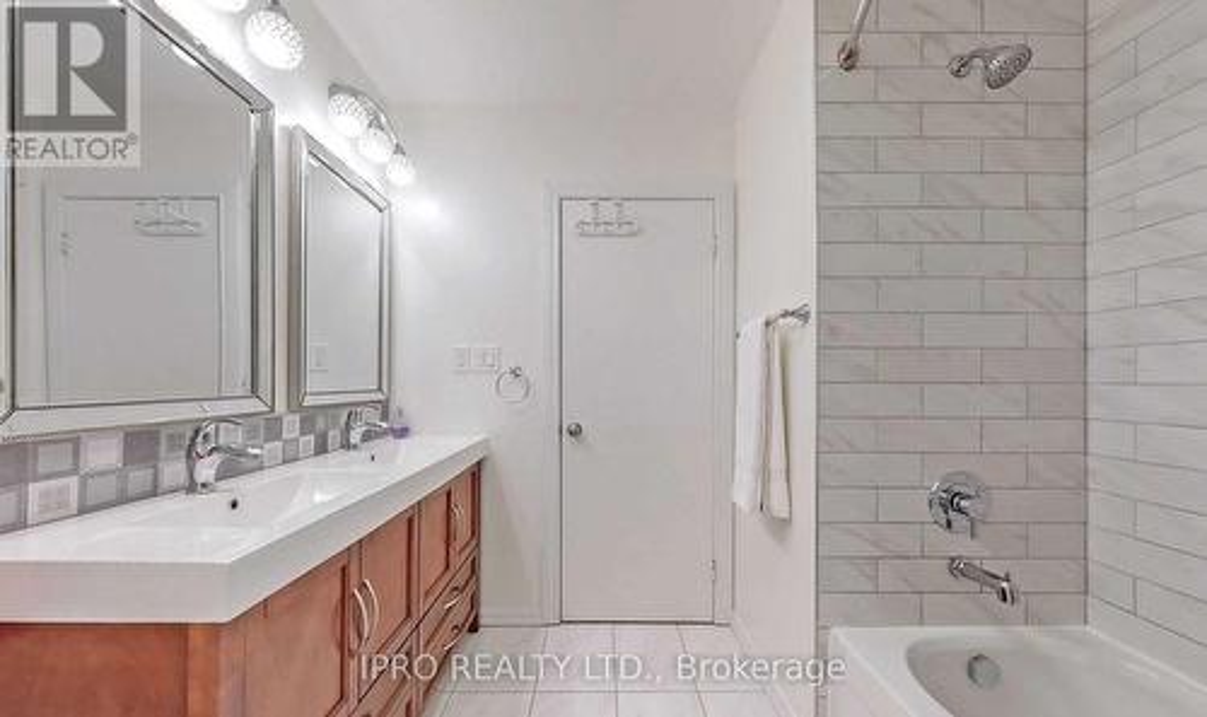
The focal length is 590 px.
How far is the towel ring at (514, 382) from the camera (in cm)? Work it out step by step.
Edge pixels: (493, 384), (531, 384)
True span ≈ 17.2 cm
Span in the image = 531 - 493 = 38 px
Depth = focal length × true span / span in the image = 590 × 17.2 / 38 = 267.1 cm
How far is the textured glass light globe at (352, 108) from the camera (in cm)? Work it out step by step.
Edge pixels: (349, 86), (349, 138)
True span ≈ 19.0 cm
Span in the image = 138 - 86 = 52 px
Depth = focal length × true span / span in the image = 590 × 19.0 / 52 = 215.6 cm
